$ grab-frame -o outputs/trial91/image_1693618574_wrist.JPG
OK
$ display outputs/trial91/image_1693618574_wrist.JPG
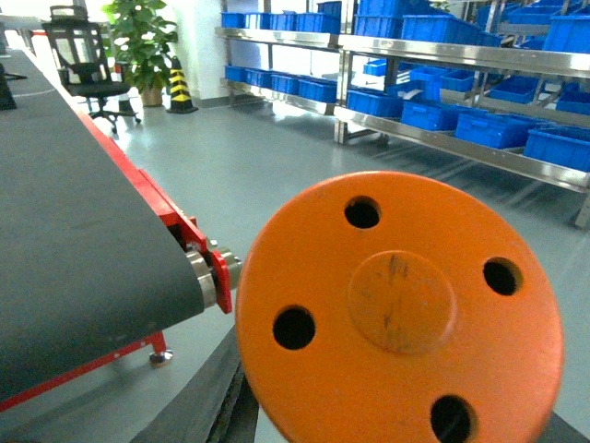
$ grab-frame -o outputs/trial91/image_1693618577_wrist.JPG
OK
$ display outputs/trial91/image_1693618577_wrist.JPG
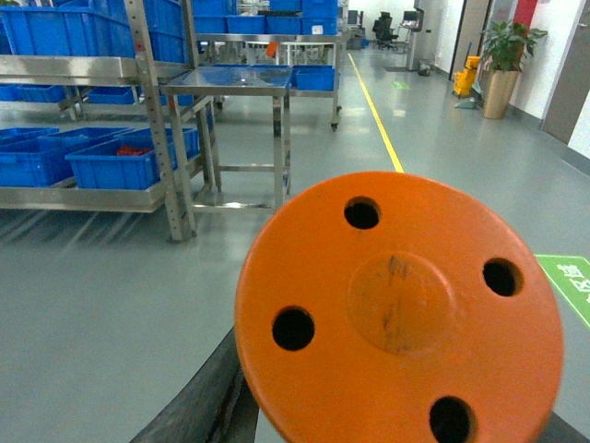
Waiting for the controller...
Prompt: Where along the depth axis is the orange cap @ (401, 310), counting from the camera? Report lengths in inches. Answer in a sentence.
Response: The camera is separated from the orange cap @ (401, 310) by 3.0 inches.

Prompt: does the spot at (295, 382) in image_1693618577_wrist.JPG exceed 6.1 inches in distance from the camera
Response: No

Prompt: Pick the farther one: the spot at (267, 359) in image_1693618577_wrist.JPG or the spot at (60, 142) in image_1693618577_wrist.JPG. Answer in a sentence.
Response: Of the spot at (267, 359) in image_1693618577_wrist.JPG and the spot at (60, 142) in image_1693618577_wrist.JPG, the camera is farther from the spot at (60, 142) in image_1693618577_wrist.JPG.

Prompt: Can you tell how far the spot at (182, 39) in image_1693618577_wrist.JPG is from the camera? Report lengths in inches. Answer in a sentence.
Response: The estimated depth of the spot at (182, 39) in image_1693618577_wrist.JPG from the camera is 80.6 inches.

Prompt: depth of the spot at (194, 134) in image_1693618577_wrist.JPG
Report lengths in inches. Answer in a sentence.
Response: The z-distance from the camera to the spot at (194, 134) in image_1693618577_wrist.JPG is 94.8 inches.

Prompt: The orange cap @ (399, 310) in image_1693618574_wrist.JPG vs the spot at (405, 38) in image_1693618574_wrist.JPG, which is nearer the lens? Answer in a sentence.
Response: Of the two, the orange cap @ (399, 310) in image_1693618574_wrist.JPG and the spot at (405, 38) in image_1693618574_wrist.JPG, the one nearest the camera is the orange cap @ (399, 310) in image_1693618574_wrist.JPG.

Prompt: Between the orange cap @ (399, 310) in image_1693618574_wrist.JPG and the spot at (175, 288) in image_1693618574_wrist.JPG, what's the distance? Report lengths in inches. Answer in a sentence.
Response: The distance of the orange cap @ (399, 310) in image_1693618574_wrist.JPG from the spot at (175, 288) in image_1693618574_wrist.JPG is about 17.6 inches.

